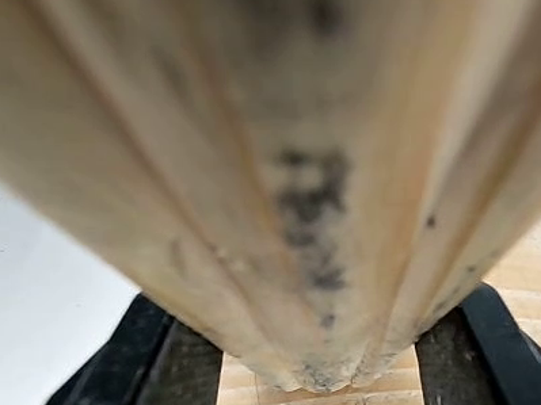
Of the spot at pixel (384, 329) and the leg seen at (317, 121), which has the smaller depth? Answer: Closer: the leg seen at (317, 121)
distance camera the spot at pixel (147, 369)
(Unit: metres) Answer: It's about 0.06 m away.
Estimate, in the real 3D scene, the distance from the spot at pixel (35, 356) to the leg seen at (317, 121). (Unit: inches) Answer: About 8 in, straight-line.
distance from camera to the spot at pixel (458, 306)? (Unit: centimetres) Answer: 7 cm or so.
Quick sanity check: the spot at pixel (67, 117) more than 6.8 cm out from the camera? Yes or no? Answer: No.
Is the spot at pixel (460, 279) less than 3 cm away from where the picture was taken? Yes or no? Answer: No.
